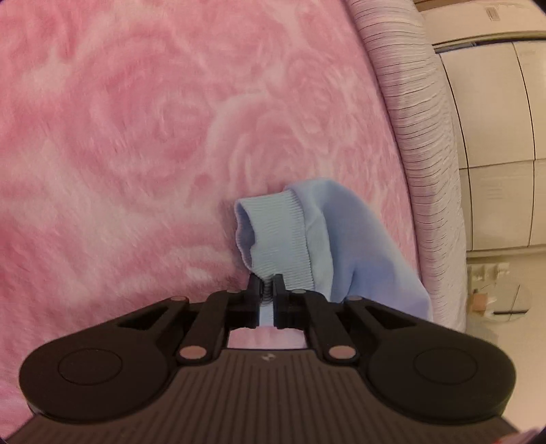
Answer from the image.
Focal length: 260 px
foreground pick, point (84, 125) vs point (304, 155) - point (84, 125)
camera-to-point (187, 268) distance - 135 millimeters
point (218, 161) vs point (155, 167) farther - point (218, 161)
